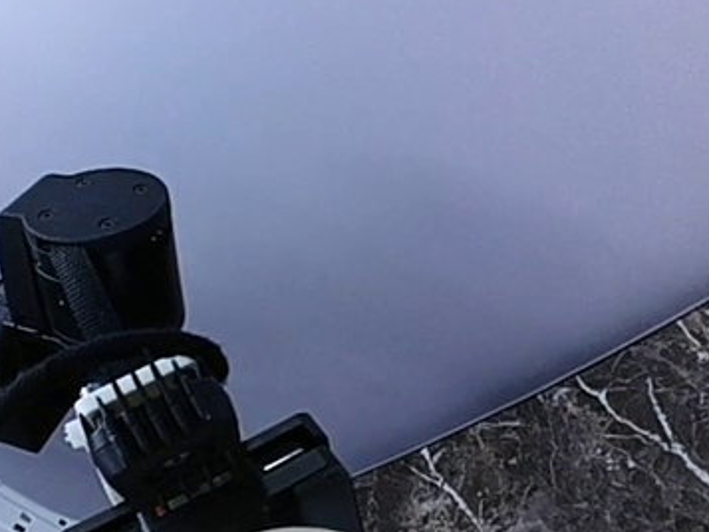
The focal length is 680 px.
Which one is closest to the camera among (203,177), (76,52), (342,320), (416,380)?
(76,52)

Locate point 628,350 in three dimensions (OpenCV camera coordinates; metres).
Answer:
(0.267, 0.082, 0.623)

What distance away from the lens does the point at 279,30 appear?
49.8 centimetres

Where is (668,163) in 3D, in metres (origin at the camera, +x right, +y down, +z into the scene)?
(0.304, -0.096, 0.606)

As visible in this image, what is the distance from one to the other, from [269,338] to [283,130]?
18.9cm

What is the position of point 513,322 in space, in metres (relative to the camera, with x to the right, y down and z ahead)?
(0.153, 0.055, 0.643)

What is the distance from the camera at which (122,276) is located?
9.06 inches

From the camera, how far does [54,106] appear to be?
1.604ft

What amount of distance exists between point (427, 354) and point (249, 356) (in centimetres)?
16.8

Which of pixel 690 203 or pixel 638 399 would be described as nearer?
pixel 638 399

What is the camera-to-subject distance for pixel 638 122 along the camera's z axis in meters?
0.583

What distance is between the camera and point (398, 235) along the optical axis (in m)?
0.584

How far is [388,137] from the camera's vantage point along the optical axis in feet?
1.798

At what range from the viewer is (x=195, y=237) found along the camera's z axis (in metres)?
0.554

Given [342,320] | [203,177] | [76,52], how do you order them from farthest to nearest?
1. [342,320]
2. [203,177]
3. [76,52]

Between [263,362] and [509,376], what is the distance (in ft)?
0.808

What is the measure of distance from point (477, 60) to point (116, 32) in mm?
289

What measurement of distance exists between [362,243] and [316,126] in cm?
11.0

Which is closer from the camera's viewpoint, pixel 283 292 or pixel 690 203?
pixel 283 292

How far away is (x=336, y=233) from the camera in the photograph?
0.574m

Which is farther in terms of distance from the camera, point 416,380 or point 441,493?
point 416,380

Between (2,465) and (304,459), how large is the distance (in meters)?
0.538

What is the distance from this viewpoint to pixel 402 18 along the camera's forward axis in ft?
1.676
